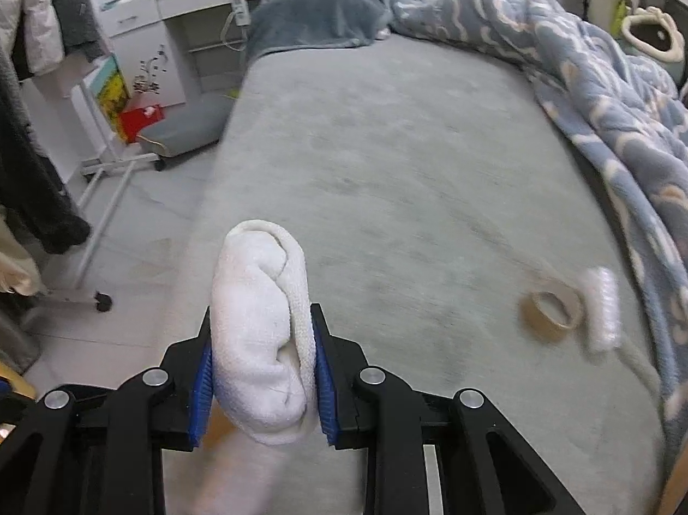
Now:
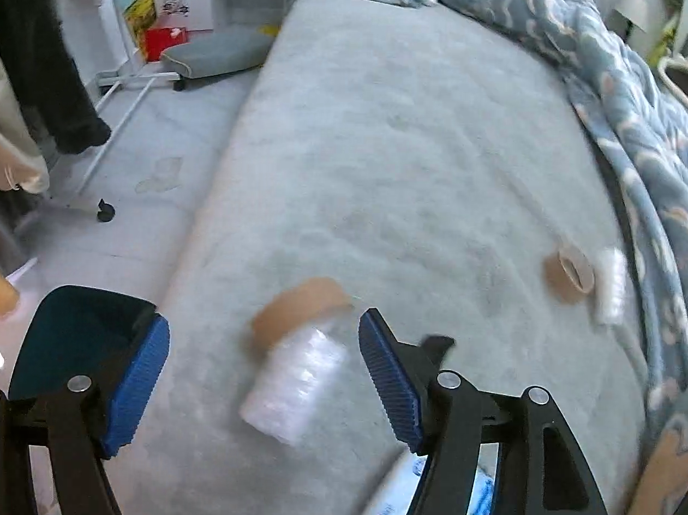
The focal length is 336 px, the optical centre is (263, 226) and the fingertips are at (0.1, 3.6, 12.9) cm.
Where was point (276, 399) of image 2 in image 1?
[224, 492]
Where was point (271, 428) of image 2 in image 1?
out of view
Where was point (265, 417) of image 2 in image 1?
[215, 511]
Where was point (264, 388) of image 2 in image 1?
[211, 484]
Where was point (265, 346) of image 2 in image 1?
[213, 441]
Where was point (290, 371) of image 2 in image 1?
[236, 464]
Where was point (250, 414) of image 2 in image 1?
[199, 510]
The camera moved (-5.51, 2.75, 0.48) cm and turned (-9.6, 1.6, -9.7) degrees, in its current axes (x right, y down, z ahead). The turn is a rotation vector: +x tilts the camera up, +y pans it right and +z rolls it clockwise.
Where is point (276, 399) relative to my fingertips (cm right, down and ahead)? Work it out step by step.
Match in image 1: (224, 492)
Lens distortion: too large to triangulate
Depth by eye ≈ 15.2 cm
Right of the camera ≈ 0.6 cm
Down from the camera ≈ 8.7 cm
From the fingertips = (right, down, depth) - fingertips = (0.6, 8.7, 15.2) - (0.1, 3.6, 12.9) = (0.5, 5.1, 2.3) cm
Would the fingertips close on that exact spot? no
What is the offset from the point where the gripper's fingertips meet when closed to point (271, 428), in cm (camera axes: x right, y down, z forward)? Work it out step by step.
Match in image 1: out of view, so can't triangulate
Depth by eye ≈ 14.5 cm
Right of the camera ≈ 0.4 cm
Down from the camera ≈ 10.0 cm
From the fingertips = (right, down, depth) - fingertips = (0.4, 10.0, 14.5) - (0.1, 3.6, 12.9) = (0.3, 6.4, 1.6) cm
Would the fingertips close on that exact spot? no
